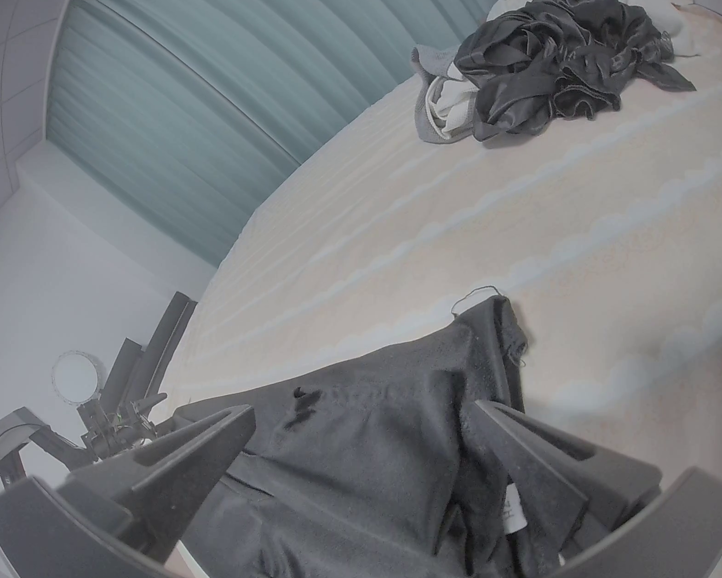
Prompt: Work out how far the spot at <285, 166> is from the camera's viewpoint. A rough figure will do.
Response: 58 inches

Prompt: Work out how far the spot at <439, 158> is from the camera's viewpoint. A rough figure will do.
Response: 10 inches

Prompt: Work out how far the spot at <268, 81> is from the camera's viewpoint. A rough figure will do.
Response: 41 inches

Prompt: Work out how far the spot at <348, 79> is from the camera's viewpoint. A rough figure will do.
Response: 41 inches

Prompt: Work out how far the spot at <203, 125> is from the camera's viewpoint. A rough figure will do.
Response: 48 inches

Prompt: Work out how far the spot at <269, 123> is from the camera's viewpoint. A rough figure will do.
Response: 49 inches

